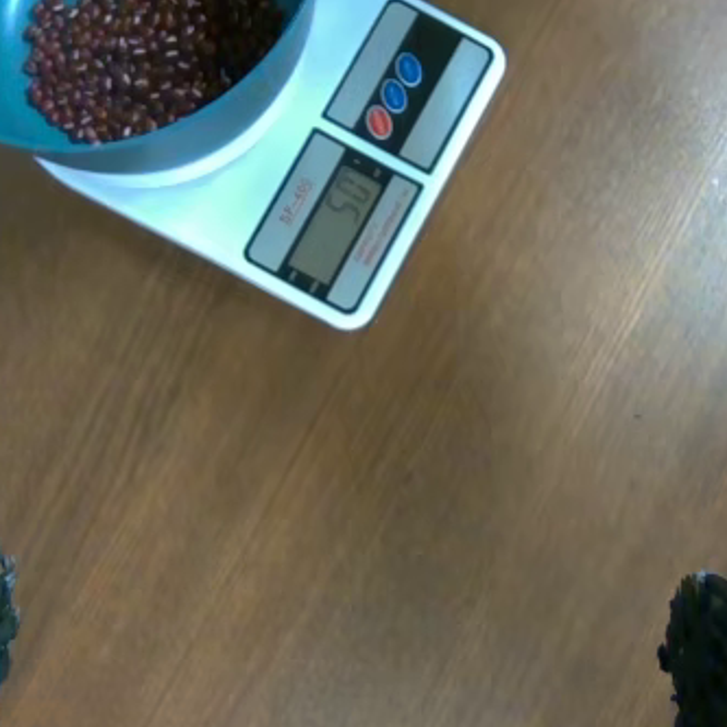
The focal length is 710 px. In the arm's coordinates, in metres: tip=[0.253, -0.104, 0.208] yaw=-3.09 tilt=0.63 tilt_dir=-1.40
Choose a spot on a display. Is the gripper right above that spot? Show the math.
Display: pixel (348, 201)
Spot straight below the gripper: (394, 517)
Offset right in the picture ≈ -0.019 m
Offset up in the picture ≈ 0.139 m
Picture right, in the arm's axes = (cos(yaw), sin(yaw)) = (cos(-3.09), sin(-3.09)) = (-0.999, -0.052)
Picture up, in the arm's axes = (-sin(yaw), cos(yaw)) = (0.052, -0.999)
Move = offset right × picture right + offset up × picture up = -0.019 × (-0.999, -0.052) + 0.139 × (0.052, -0.999) = (0.026, -0.138) m
New position = tip + move = (0.253, -0.104) + (0.026, -0.138) = (0.279, -0.242) m
Distance to move = √(0.026² + (-0.138)²) = 0.140 m
Lined up (within 0.02 m)? 0.140 ≥ 0.02, so no
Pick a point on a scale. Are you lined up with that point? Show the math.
Scale: pixel (300, 208)
Spot straight below the gripper: (394, 517)
Offset right in the picture ≈ -0.040 m
Offset up in the picture ≈ 0.135 m
Picture right, in the arm's axes = (cos(yaw), sin(yaw)) = (cos(-3.09), sin(-3.09)) = (-0.999, -0.052)
Picture up, in the arm's axes = (-sin(yaw), cos(yaw)) = (0.052, -0.999)
Move = offset right × picture right + offset up × picture up = -0.040 × (-0.999, -0.052) + 0.135 × (0.052, -0.999) = (0.047, -0.133) m
New position = tip + move = (0.253, -0.104) + (0.047, -0.133) = (0.300, -0.237) m
Distance to move = √(0.047² + (-0.133)²) = 0.141 m
Lined up (within 0.02 m)? 0.141 ≥ 0.02, so no
